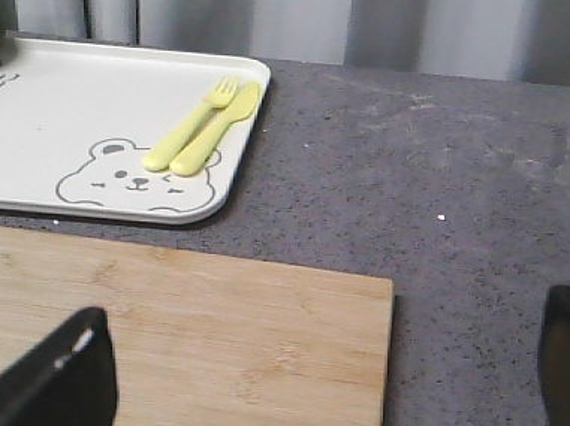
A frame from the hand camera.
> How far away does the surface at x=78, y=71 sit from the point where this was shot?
About 27.7 inches.
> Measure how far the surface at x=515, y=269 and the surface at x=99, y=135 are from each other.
About 13.5 inches.
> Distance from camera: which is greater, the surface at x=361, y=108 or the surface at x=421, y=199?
The surface at x=361, y=108.
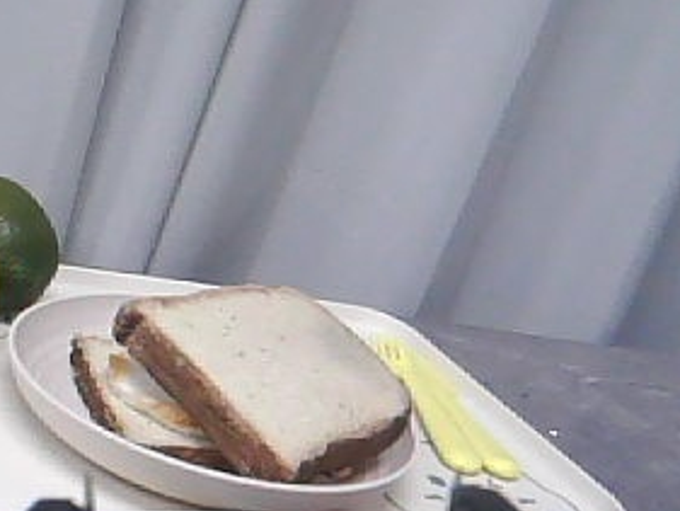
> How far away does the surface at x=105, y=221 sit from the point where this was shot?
About 29.2 inches.
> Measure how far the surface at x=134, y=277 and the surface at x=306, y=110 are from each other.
About 7.0 inches.
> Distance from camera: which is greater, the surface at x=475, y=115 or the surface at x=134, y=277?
The surface at x=475, y=115.
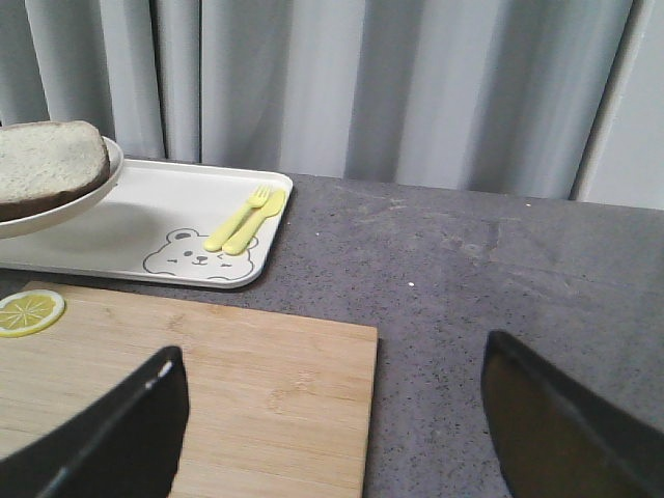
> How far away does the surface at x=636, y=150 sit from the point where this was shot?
About 26.6 inches.
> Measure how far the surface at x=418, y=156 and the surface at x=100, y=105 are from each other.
About 19.2 inches.
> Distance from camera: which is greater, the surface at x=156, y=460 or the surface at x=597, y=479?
The surface at x=156, y=460.
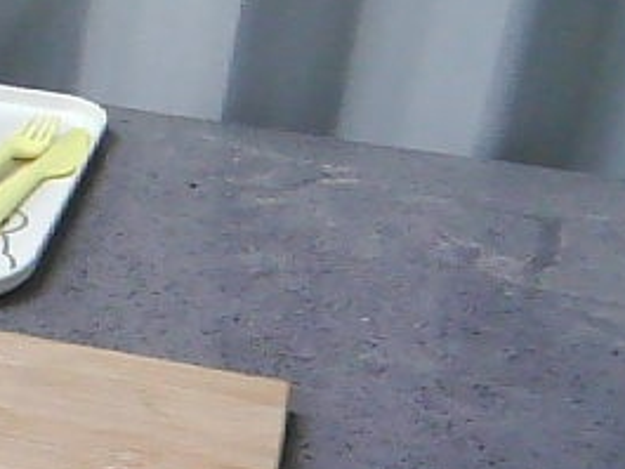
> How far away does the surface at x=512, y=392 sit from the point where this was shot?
About 20.0 inches.
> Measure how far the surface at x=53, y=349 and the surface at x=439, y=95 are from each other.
About 16.0 inches.
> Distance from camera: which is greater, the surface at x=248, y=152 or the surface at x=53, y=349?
The surface at x=248, y=152.
